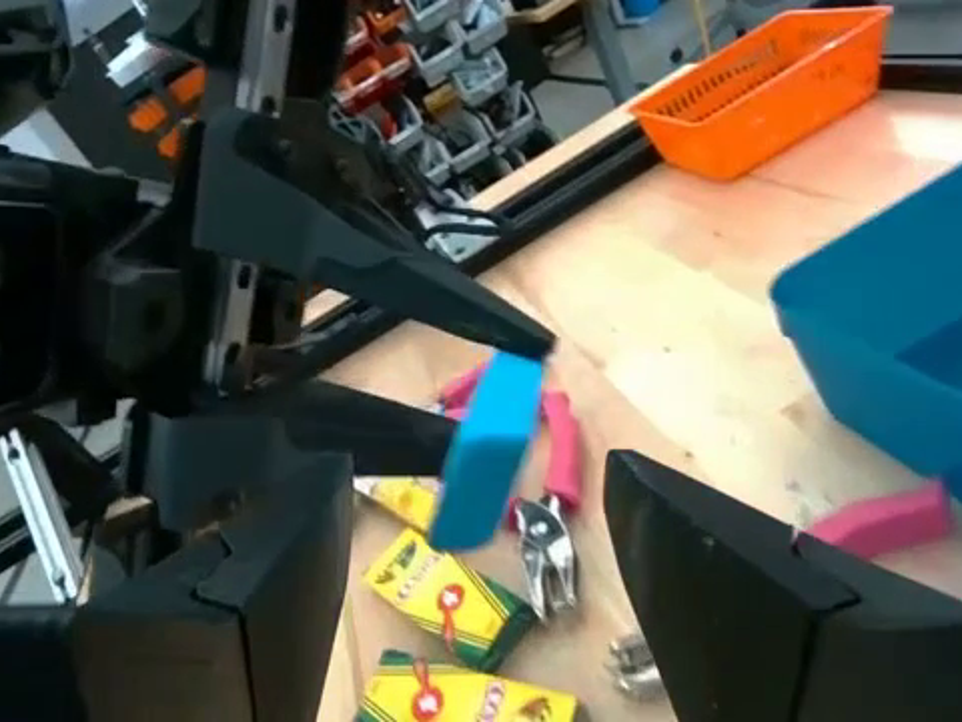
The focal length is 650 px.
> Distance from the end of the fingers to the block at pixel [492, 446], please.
Roughly 0.9 cm
